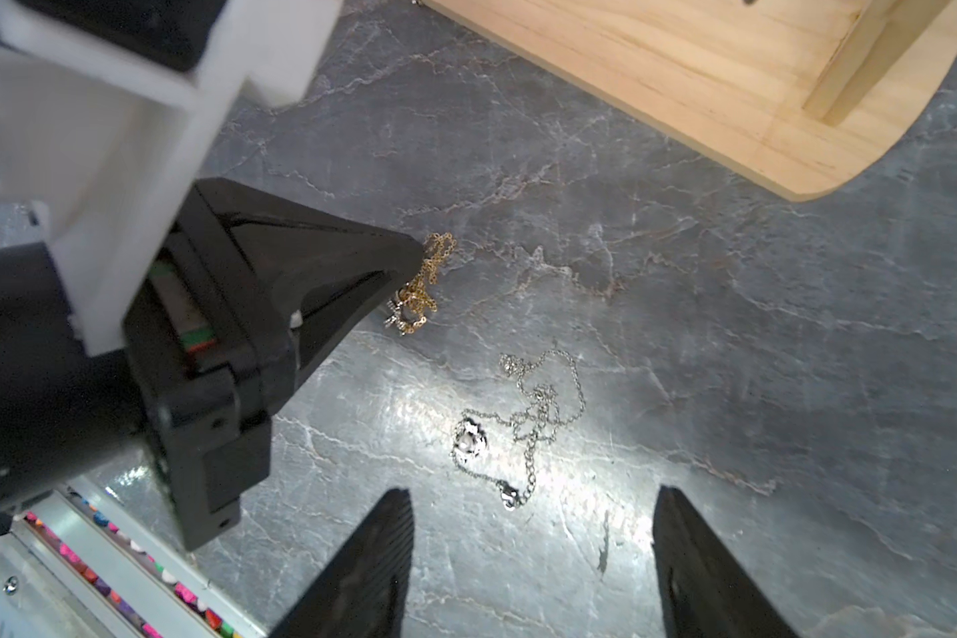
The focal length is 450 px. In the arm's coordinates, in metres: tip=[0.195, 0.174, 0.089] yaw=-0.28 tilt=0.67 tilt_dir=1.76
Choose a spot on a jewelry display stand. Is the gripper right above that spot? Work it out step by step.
Jewelry display stand: pixel (793, 83)
Spot straight below the gripper: (600, 433)
Gap right in the picture ≈ 0.066 m
Gap up in the picture ≈ 0.113 m
Picture right, in the arm's axes = (cos(yaw), sin(yaw)) = (cos(-0.28), sin(-0.28)) = (0.961, -0.276)
Picture up, in the arm's axes = (-sin(yaw), cos(yaw)) = (0.276, 0.961)
Move = gap right × picture right + gap up × picture up = 0.066 × (0.961, -0.276) + 0.113 × (0.276, 0.961) = (0.095, 0.090) m
Goal = tip + move = (0.195, 0.174) + (0.095, 0.090) = (0.290, 0.264) m
Length of the move = √(0.095² + 0.090²) = 0.131 m
Lined up (within 0.02 m)? 0.131 ≥ 0.02, so no
